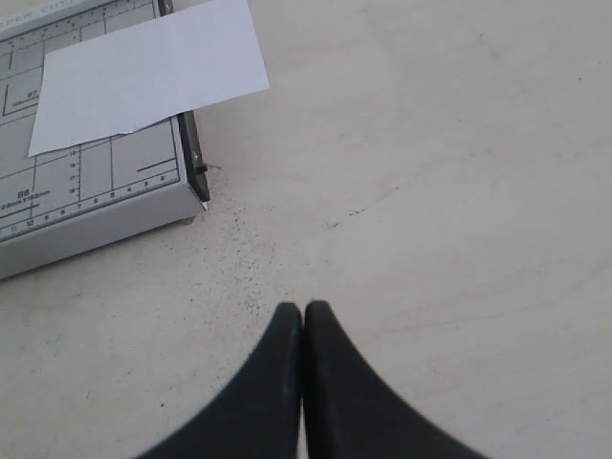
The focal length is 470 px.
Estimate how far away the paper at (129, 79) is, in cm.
32.5
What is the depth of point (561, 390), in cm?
21.0
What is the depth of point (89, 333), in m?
0.275
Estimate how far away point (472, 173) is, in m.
0.277
